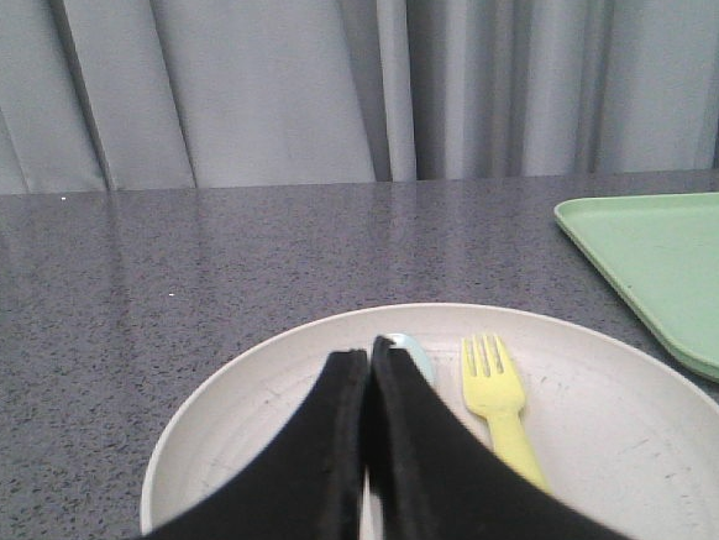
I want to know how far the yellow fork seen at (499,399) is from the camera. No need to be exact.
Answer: Estimated at 26 cm.
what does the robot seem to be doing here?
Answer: it seems to be picking up or placing plastic utensils on a plate.
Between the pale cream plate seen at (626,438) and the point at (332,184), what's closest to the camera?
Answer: The closer one is the pale cream plate seen at (626,438).
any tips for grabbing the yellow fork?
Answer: grip it gently across the handle and lift it straight up.
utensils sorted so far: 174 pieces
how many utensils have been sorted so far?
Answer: 174 pieces
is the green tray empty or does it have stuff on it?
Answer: looks empty from what's visible
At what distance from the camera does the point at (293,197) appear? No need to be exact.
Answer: The point at (293,197) sits about 61 cm away.
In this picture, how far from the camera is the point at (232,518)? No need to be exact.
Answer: The camera is 6 cm from the point at (232,518).
